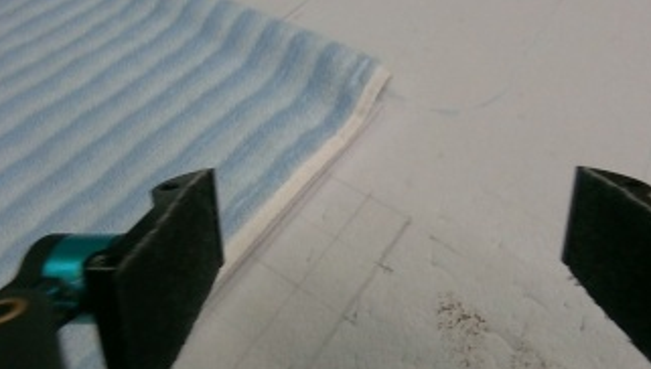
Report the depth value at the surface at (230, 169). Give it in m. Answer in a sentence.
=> The estimated depth of the surface at (230, 169) from the camera is 0.191 m.
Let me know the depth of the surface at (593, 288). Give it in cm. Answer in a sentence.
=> Measured from the camera, the surface at (593, 288) is 8.8 cm away.
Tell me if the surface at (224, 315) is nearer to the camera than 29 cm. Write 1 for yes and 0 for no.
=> 1
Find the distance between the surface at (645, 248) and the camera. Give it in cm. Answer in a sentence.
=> From the viewpoint of this photo, the surface at (645, 248) is 7.4 cm away.
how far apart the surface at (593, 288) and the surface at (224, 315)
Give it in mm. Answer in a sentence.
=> Measured point to point, the surface at (593, 288) and the surface at (224, 315) are 114 mm apart.
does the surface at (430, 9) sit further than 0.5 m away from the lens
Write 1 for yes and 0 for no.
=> 0
